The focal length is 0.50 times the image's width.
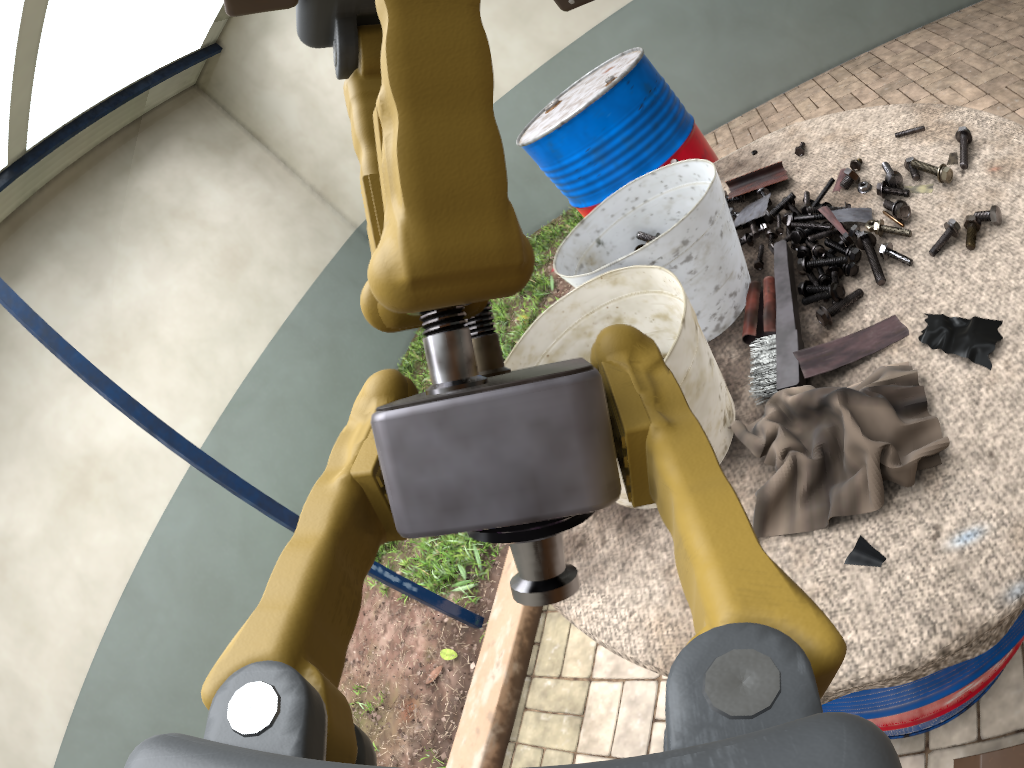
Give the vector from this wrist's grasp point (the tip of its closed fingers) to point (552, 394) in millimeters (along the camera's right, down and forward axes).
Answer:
(8, -2, -45)

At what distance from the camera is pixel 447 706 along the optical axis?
1.415 metres

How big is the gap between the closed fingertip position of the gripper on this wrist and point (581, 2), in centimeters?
14.8

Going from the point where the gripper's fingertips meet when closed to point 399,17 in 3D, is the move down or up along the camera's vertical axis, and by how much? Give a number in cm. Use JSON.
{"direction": "up", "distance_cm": 6.8}

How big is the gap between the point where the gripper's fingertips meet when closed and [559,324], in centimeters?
25.7

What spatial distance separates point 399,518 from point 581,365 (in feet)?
0.154

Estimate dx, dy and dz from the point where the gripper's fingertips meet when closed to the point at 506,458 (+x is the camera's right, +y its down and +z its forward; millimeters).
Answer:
(0, 10, -43)

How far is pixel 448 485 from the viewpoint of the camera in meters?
0.094

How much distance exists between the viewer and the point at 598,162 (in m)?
1.525

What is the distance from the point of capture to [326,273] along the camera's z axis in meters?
3.658

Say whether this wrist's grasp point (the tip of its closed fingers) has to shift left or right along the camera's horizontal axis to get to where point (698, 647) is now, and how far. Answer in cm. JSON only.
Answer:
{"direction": "right", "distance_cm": 2.3}

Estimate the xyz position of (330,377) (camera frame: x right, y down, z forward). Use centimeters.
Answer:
(-126.4, -4.5, 342.0)

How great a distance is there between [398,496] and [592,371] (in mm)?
44

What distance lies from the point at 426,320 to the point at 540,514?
0.046 meters

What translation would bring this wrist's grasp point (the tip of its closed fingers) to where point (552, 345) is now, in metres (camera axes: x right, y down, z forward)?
(0.032, -0.033, 0.253)

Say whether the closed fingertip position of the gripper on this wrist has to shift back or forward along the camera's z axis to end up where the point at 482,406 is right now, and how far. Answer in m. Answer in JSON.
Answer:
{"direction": "back", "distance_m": 0.043}

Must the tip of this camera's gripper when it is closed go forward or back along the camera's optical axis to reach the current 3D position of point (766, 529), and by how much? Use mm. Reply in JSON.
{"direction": "forward", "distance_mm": 123}

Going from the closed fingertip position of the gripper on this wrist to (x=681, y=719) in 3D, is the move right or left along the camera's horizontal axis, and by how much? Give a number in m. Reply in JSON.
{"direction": "right", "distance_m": 0.019}

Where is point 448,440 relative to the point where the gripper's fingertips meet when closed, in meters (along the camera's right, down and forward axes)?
(-0.011, 0.007, -0.042)

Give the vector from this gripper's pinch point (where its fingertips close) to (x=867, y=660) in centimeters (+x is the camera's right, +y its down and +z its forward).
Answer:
(16.7, 12.6, 3.9)
